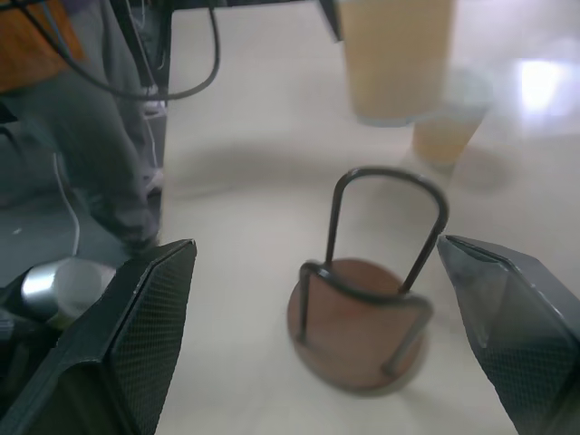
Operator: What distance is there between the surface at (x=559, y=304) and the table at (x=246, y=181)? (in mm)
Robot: 337 millimetres
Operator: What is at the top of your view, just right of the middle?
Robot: It's a blurry, pale yellowish-tan object that looks like a cup or container.
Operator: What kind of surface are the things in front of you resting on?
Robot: A pale, smooth tabletop
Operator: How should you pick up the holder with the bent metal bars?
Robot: Close your gripper gently around one of its upright bars and lift it slowly, keeping it level.
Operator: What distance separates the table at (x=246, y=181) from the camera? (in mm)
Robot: 383 millimetres
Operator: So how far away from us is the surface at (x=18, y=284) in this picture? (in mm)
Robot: 417 millimetres
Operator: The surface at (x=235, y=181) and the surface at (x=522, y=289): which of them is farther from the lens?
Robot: the surface at (x=235, y=181)
